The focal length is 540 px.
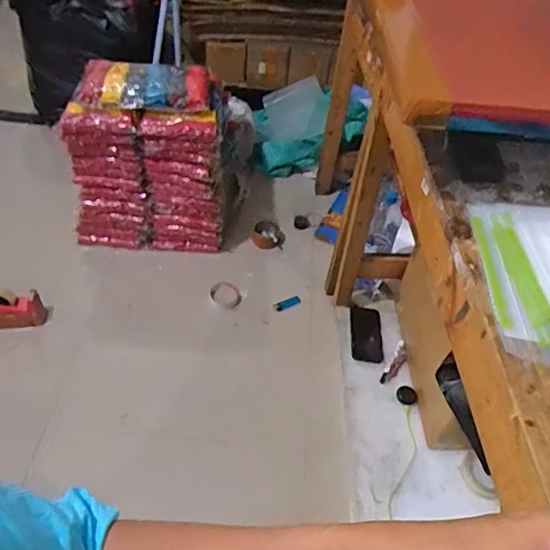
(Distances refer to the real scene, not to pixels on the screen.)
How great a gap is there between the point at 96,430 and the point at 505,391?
0.930 metres

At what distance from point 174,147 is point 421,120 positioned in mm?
860

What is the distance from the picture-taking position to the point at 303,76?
1.938m

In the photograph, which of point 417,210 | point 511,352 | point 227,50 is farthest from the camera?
point 227,50

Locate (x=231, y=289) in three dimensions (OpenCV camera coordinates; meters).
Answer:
(-0.119, 0.040, 1.478)

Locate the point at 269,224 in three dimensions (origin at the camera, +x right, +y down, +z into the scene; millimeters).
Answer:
(-17, -158, 1673)

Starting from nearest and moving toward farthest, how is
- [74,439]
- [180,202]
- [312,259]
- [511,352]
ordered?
[511,352], [74,439], [180,202], [312,259]

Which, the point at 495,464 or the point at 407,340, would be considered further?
the point at 407,340

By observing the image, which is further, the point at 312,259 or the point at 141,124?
the point at 312,259

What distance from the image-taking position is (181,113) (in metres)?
1.293

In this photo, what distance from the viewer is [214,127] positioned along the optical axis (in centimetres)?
132.7

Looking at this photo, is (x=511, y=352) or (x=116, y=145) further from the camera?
(x=116, y=145)

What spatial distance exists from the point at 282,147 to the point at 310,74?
0.282 metres

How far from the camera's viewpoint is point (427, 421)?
3.987ft

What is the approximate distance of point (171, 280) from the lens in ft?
5.004

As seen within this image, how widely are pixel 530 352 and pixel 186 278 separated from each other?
3.664 feet

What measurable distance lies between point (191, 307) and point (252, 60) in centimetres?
91.9

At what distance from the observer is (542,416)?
48.5cm

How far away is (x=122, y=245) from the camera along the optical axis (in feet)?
5.068

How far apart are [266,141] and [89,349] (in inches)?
37.41

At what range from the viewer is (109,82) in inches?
50.57

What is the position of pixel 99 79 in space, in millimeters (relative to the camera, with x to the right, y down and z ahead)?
(-422, -468, 1288)

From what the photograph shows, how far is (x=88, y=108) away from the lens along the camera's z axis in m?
1.237
